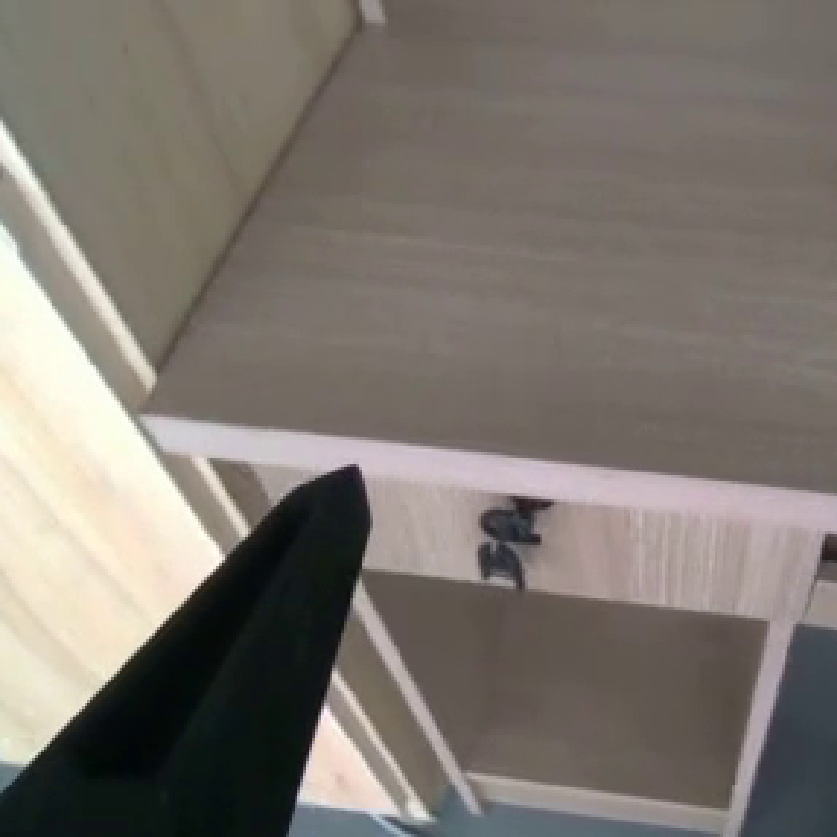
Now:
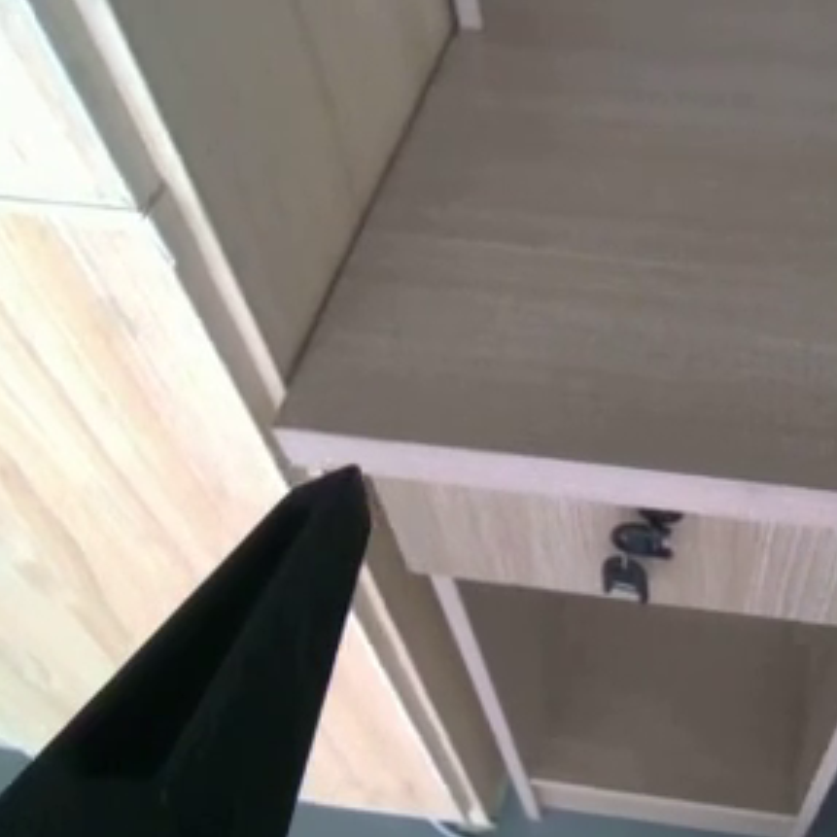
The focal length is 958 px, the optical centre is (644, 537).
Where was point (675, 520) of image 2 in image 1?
[544, 507]
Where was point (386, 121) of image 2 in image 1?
[274, 114]
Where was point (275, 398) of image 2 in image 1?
[146, 385]
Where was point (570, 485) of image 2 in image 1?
[441, 473]
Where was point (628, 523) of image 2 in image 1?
[495, 509]
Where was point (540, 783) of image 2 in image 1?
[477, 776]
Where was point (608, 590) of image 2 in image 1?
[486, 577]
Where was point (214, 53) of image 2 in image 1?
[57, 44]
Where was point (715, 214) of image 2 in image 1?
[597, 206]
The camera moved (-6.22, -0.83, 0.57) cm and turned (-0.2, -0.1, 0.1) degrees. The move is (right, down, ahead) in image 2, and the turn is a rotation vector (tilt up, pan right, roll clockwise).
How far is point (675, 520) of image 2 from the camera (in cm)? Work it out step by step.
Match in image 1: (544, 507)
Lens distortion: small
With the camera's turn undone = (544, 507) rotated by (0.2, 0.1, -0.1) degrees = (546, 504)
Disparity in x = 546 - 675 = -129 px
Pixels from centre = 546 - 644 = -98 px
Depth = (focal length * move right - pixels from centre * move ahead) / disparity = (958 * (-6.22) - (-98) * 0.57) / (-129) = (-5958.76 - (-55.86)) / (-129) = -5902.9 / (-129) = 45.8 cm
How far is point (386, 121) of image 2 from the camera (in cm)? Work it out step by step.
Match in image 1: (274, 114)
Lens distortion: small
With the camera's turn undone = (274, 114) rotated by (0.2, 0.1, -0.1) degrees = (275, 111)
Disparity in x = 275 - 386 = -111 px
Pixels from centre = 275 - 644 = -369 px
Depth = (focal length * move right - pixels from centre * move ahead) / disparity = (958 * (-6.22) - (-369) * 0.57) / (-111) = (-5958.76 - (-210.33)) / (-111) = -5748.43 / (-111) = 51.8 cm
